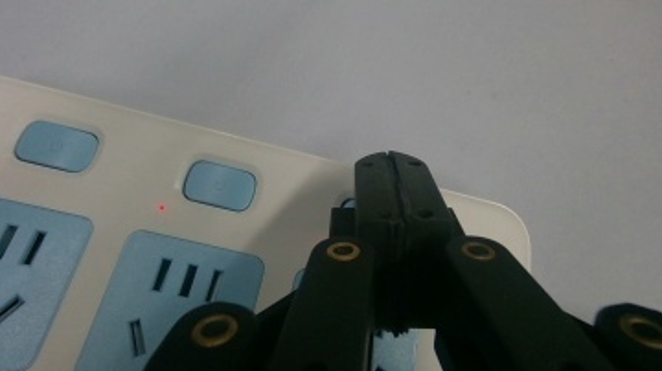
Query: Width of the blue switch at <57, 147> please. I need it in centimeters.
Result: 1.2 cm
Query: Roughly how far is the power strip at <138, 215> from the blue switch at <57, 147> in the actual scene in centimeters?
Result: 2.8 cm
